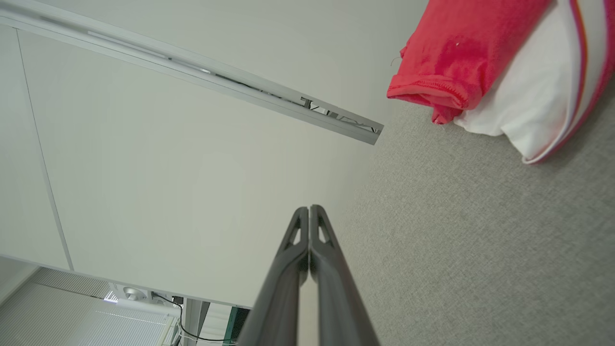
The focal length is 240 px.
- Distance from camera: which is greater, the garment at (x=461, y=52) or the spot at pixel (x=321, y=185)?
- The spot at pixel (x=321, y=185)
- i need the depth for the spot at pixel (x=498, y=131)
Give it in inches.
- 6.5 inches
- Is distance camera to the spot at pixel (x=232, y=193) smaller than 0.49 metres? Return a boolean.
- False
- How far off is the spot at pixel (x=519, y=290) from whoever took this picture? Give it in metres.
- 0.139 metres
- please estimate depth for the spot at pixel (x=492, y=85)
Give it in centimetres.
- 16.2 centimetres
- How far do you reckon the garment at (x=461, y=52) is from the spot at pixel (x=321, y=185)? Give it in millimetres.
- 658 millimetres
